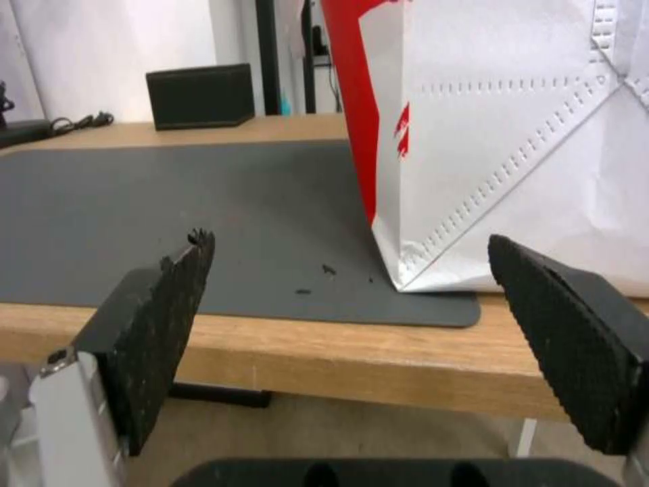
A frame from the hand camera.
The estimated depth of pixel column 455, row 283 from the camera is 23.1 cm.
In this image, the depth of pixel column 428, row 446 is roughly 102.5 cm.
Between pixel column 5, row 130 and pixel column 26, row 310, the one that comes first in depth is pixel column 26, row 310.
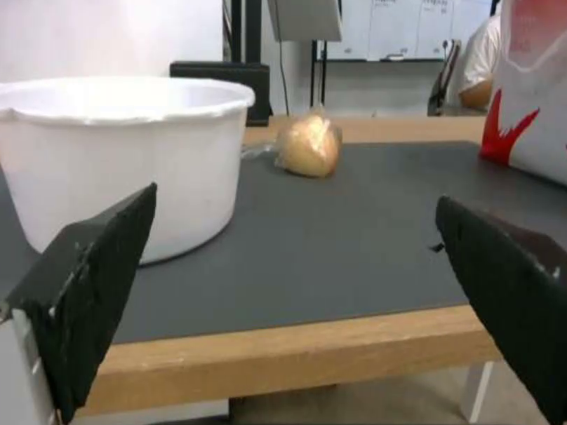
The estimated depth of pixel column 267, row 165 from the camera is 47.8 cm.
In this image, the depth of pixel column 130, row 400 is roughly 20.1 cm.
Between pixel column 271, row 245 and pixel column 326, row 159, the one that comes first in depth is pixel column 271, row 245.
